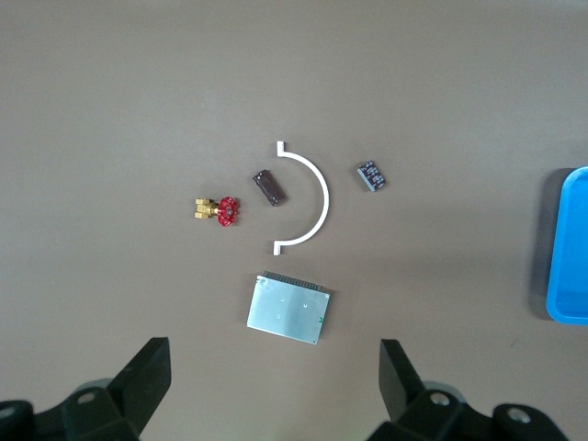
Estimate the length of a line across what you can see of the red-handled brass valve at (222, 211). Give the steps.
Actual span ≈ 7.3 cm
Edge pixels: (196, 211), (237, 211)
Span in pixels = 237 - 196 = 41 px
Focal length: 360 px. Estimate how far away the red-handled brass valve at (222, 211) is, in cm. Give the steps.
Distance from the camera = focal length · actual span / span in pixels = 360 · 7.3 / 41 = 64.1 cm
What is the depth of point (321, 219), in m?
0.62
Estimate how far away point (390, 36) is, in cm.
58.3
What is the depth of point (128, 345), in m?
0.71
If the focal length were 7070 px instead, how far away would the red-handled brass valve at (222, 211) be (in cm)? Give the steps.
Distance from the camera = focal length · actual span / span in pixels = 7070 · 7.3 / 41 = 1258.8 cm
